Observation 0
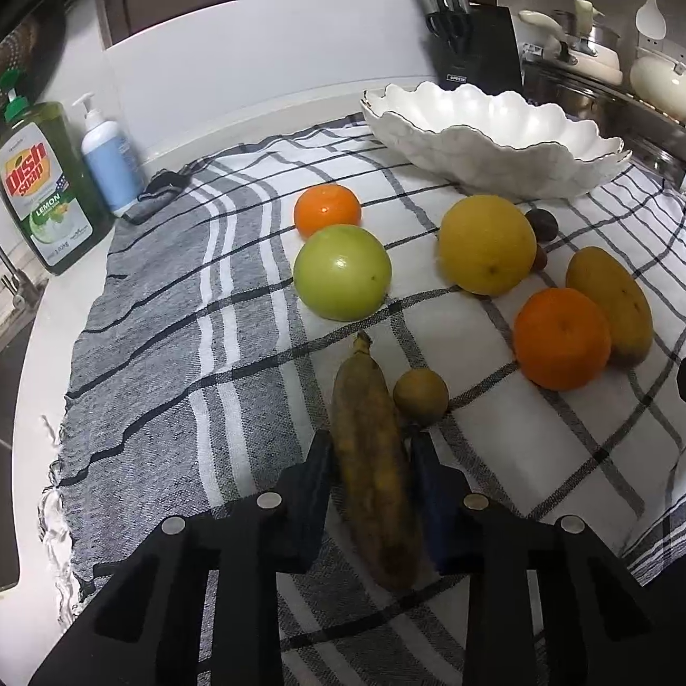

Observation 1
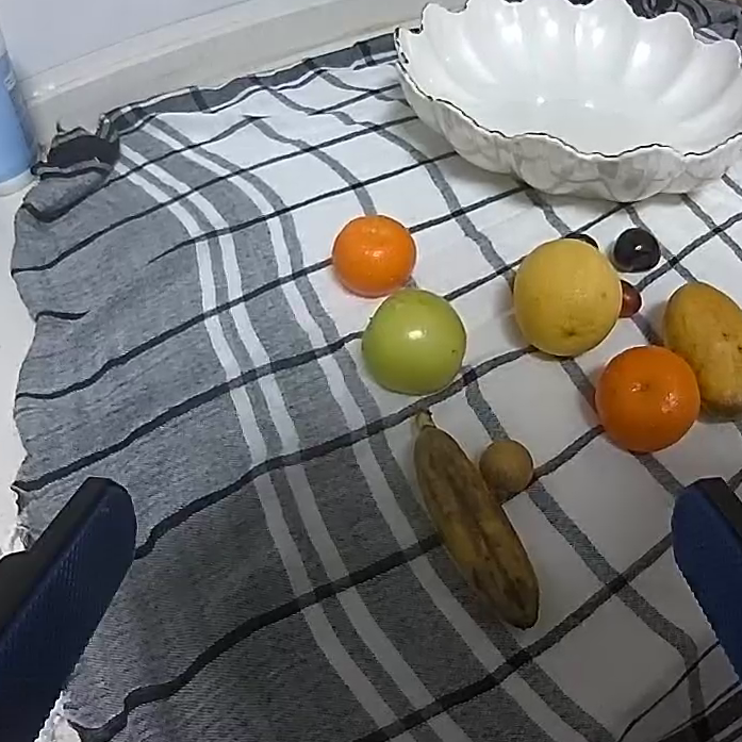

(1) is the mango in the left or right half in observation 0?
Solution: Right.
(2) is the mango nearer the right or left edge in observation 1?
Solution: Right.
